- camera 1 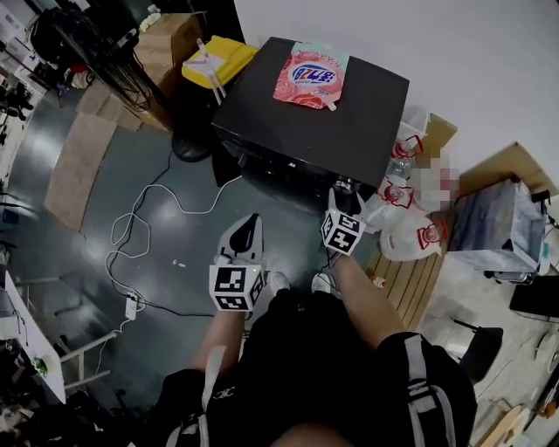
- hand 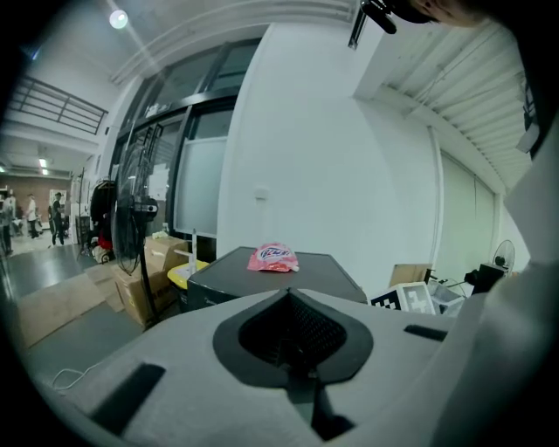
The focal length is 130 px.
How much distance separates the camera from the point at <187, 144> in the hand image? Approx. 1410 millimetres.
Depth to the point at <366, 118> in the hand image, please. Approx. 943 millimetres.
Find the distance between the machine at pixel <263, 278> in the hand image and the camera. Approx. 450 millimetres.
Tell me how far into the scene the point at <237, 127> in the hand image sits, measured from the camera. Approx. 1018 millimetres.
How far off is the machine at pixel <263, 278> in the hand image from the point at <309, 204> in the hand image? Approx. 752 millimetres.
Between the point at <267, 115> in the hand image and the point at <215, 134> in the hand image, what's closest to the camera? The point at <267, 115> in the hand image.
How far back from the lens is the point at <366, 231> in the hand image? Approx. 1033 millimetres.
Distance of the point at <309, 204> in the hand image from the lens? Approx. 1048 millimetres.
